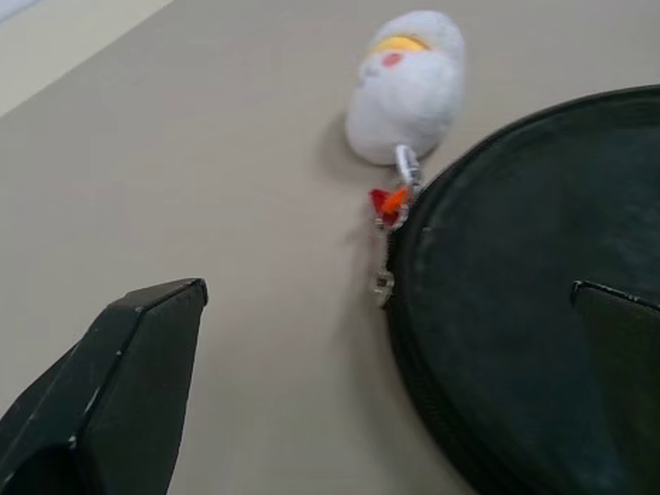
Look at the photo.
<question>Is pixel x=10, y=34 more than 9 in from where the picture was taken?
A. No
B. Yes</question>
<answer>B</answer>
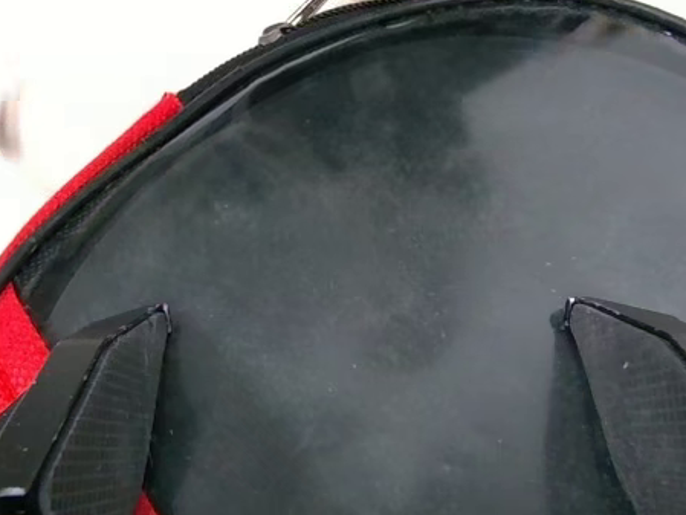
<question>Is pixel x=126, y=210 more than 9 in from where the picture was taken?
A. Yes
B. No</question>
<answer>B</answer>
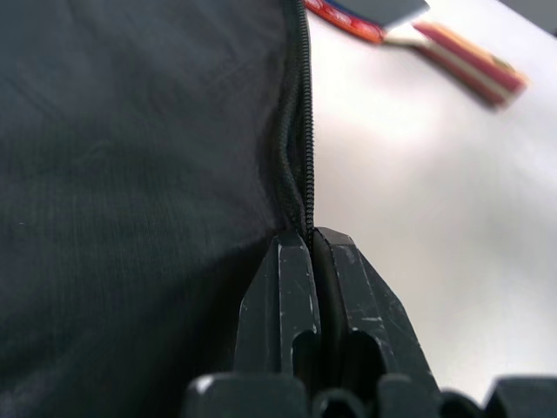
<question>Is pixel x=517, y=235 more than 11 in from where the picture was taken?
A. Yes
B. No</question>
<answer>B</answer>
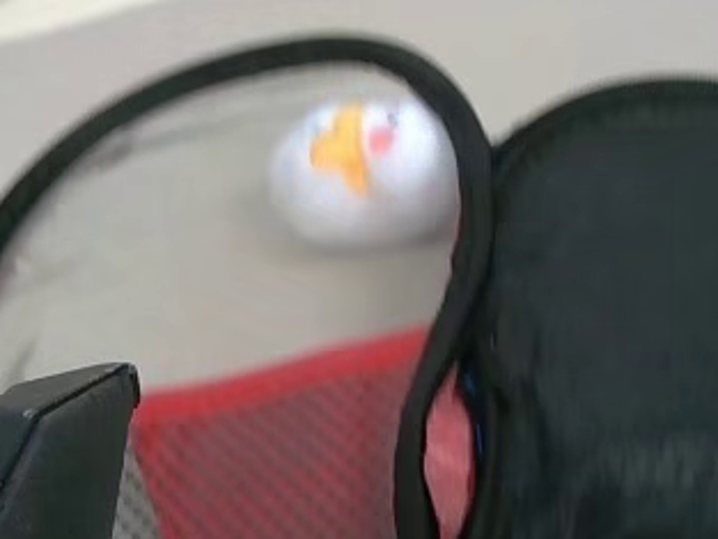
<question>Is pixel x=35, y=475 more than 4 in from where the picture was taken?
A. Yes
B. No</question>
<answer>B</answer>
